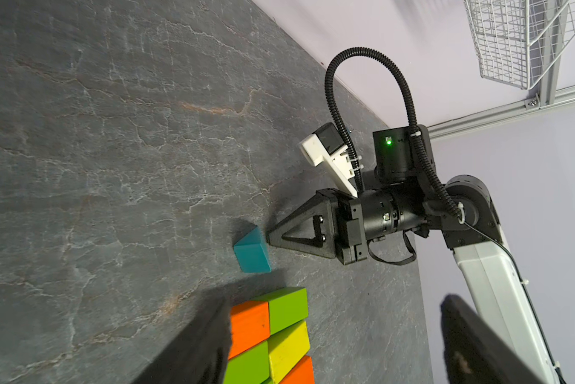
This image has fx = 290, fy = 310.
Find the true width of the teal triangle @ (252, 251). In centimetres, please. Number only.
3.3
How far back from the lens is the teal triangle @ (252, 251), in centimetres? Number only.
29.2
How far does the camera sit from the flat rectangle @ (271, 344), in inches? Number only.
10.8
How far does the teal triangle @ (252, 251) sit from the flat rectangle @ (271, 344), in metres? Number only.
0.083
